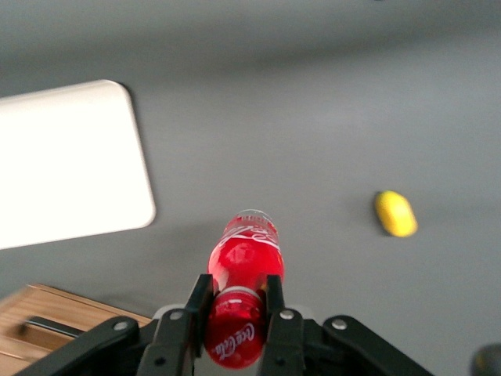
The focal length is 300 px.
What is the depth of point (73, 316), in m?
0.535
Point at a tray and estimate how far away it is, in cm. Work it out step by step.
Position in the image: (70, 165)
Opposite edges: (56, 88), (79, 237)
Size in pixels = sqrt((79 - 56)^2 + (237 - 88)^2) = 151 px
Actual size: about 27.2 cm
Depth = focal length * actual size / size in pixels = 300 * 27.2 / 151 = 54.0 cm
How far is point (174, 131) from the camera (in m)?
0.538
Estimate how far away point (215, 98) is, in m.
0.529
